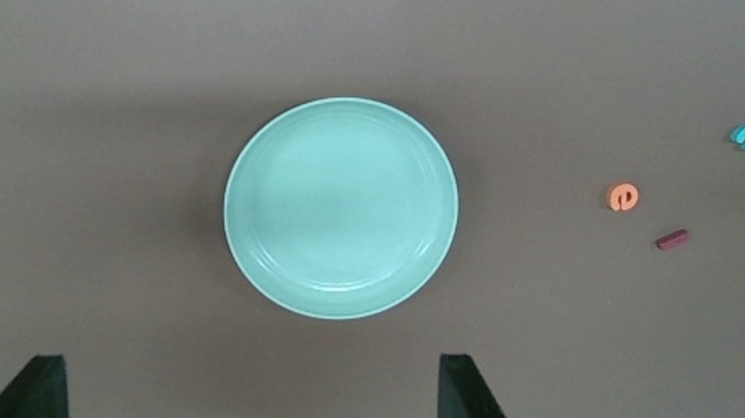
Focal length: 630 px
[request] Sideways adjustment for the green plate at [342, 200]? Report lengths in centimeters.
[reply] Right: 5.1 cm
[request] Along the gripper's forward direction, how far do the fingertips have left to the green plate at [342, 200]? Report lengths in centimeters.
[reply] 38.4 cm
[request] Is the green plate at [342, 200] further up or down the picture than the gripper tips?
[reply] Up
